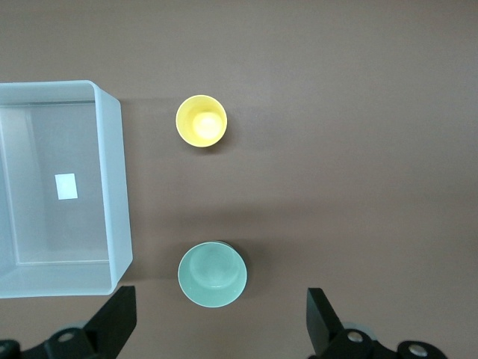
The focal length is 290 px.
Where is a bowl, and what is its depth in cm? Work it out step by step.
Location: (213, 274)
Edges: (178, 274), (247, 274)
Apparent span = 247 − 178 = 69 px
Physical span ≈ 12.3 cm
Distance = focal length × physical span / apparent span = 290 × 12.3 / 69 = 51.7 cm
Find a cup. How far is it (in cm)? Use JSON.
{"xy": [200, 120], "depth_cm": 50.4}
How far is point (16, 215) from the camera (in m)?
0.528
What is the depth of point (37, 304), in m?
0.554
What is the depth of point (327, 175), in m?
0.523
